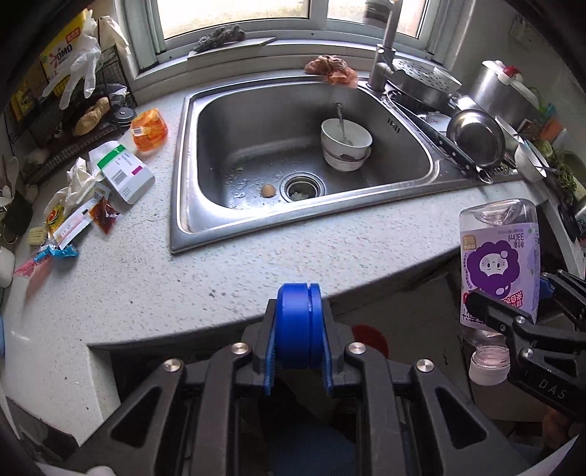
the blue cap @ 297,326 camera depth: 8.7 cm.
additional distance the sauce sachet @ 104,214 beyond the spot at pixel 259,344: 14.5 cm.
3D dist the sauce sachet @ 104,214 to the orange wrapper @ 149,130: 14.7 cm.
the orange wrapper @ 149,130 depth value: 26.1 cm.
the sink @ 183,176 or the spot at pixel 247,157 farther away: The spot at pixel 247,157.
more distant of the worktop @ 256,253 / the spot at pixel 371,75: The spot at pixel 371,75.
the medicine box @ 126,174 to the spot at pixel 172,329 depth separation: 5.5 cm.
